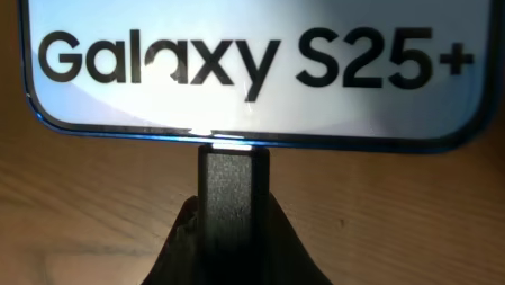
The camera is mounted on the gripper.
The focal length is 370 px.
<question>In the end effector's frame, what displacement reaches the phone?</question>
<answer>It needs 0.5 cm right, 5.7 cm up and 1.1 cm back.</answer>
